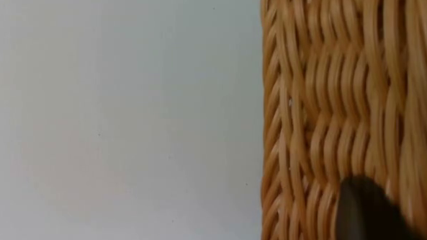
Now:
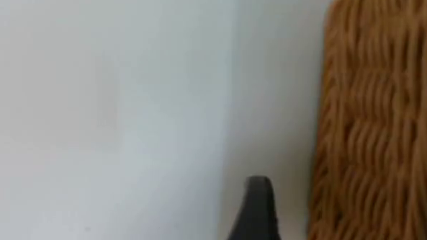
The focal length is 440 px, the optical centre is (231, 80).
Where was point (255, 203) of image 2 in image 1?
on the gripper
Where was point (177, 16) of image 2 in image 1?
[107, 183]
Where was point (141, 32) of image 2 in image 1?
[80, 197]
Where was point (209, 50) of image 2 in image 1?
[133, 203]
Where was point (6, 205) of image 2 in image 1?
out of view
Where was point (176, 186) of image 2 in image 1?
out of view
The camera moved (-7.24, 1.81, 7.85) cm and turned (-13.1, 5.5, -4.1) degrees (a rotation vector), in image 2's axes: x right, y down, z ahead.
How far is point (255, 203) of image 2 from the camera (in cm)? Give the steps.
In image 1: it moves with the camera, so can't triangulate
Estimated depth: about 10.1 cm
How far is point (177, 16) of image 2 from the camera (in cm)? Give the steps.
In image 1: (107, 183)
Lens distortion: small
With the camera's turn undone = (107, 183) rotated by (13.1, -5.5, 4.1) degrees = (60, 72)
Shift in x = 60 - 177 = -117 px
Pixels from centre = 60 - 231 = -171 px
Depth = (focal length * move right - pixels from centre * move ahead) / shift = (440 * (-7.24) - (-171) * 7.85) / (-117) = (-3185.6 - (-1342.35)) / (-117) = -1843.25 / (-117) = 15.8 cm
